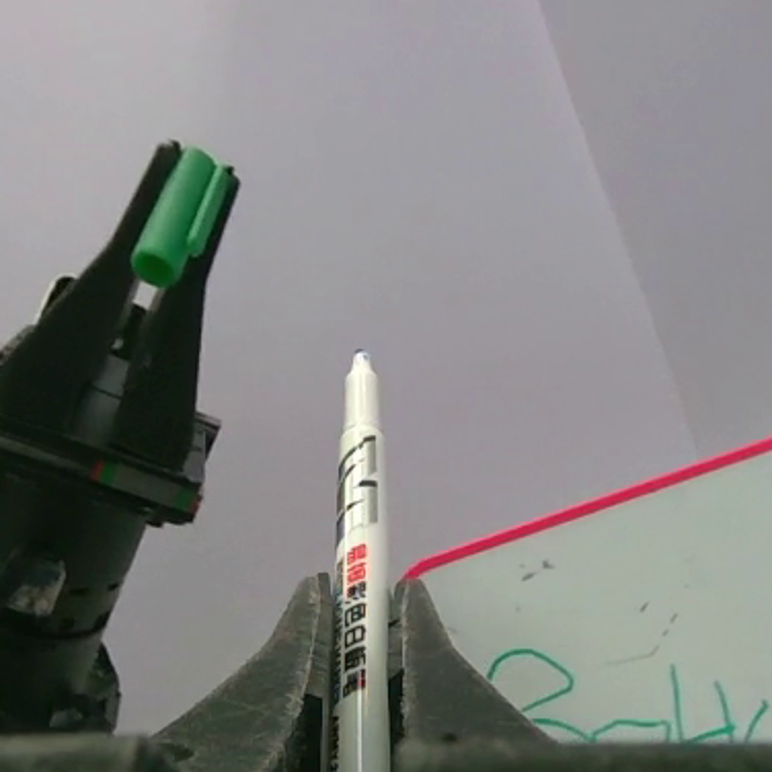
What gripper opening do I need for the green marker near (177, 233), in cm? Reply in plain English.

Somewhere near 1.4 cm.

